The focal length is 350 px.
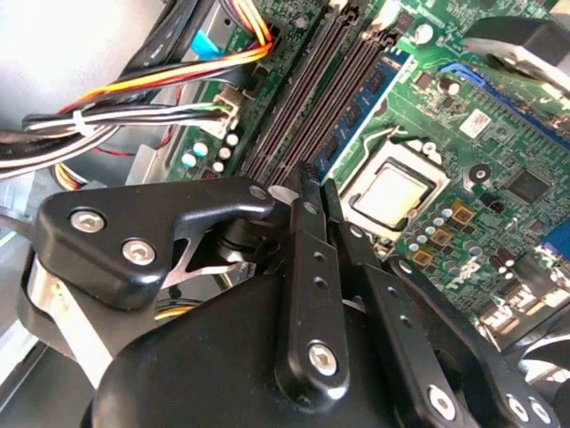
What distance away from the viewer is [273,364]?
68 millimetres

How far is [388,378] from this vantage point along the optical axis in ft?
0.24

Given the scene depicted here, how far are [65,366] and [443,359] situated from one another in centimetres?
23.0

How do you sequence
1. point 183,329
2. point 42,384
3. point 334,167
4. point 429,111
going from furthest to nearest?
point 42,384 > point 429,111 > point 334,167 > point 183,329

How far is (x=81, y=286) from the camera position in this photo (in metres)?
0.07

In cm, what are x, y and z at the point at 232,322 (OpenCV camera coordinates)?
(-1.1, 2.3, 7.3)

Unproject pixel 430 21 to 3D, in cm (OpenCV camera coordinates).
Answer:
(6.9, -8.9, 16.5)

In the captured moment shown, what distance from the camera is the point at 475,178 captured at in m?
0.20

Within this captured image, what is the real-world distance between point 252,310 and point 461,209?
0.18 m

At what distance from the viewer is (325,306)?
7.9 centimetres

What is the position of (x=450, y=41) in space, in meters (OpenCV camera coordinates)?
(0.080, -0.082, 0.169)

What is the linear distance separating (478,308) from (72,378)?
28.1 centimetres

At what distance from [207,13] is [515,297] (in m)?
0.26

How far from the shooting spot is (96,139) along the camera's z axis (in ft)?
0.49

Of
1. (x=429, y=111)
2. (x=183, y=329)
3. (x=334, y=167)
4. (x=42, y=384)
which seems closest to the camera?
(x=183, y=329)

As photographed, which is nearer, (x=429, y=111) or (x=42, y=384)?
(x=429, y=111)

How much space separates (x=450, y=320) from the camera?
10.2 centimetres

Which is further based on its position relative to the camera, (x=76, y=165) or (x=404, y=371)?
(x=76, y=165)

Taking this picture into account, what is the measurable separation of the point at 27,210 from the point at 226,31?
134mm

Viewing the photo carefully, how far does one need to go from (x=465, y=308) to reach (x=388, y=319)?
20.8cm

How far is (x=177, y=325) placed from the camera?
0.220ft

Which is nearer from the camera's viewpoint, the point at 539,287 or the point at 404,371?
the point at 404,371

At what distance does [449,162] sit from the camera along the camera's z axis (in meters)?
0.20
